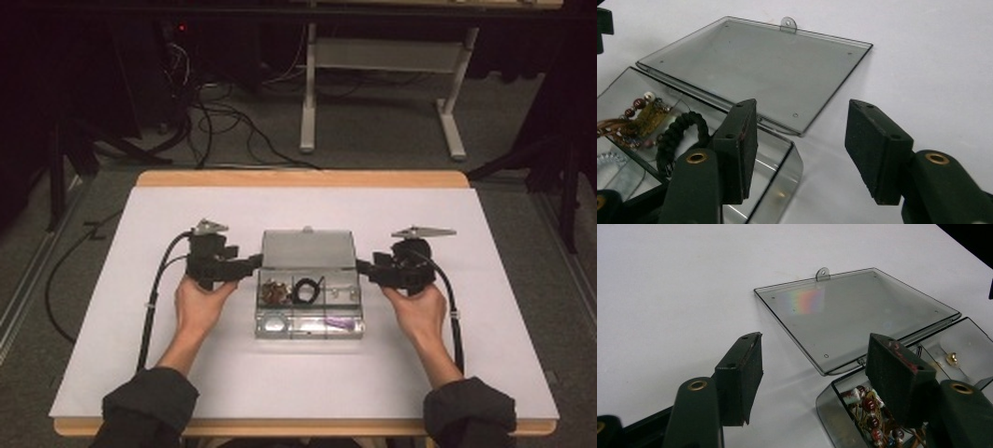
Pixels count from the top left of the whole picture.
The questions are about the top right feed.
Judging by eye, the spot at pixel (853, 220) is 147 mm from the camera.
From the lens, the spot at pixel (792, 10) is about 271 mm away.
From where the picture was taken, the spot at pixel (880, 11) is about 239 mm away.
The camera is separated from the spot at pixel (632, 208) by 60 mm.
From the lens, the spot at pixel (943, 147) is about 158 mm away.
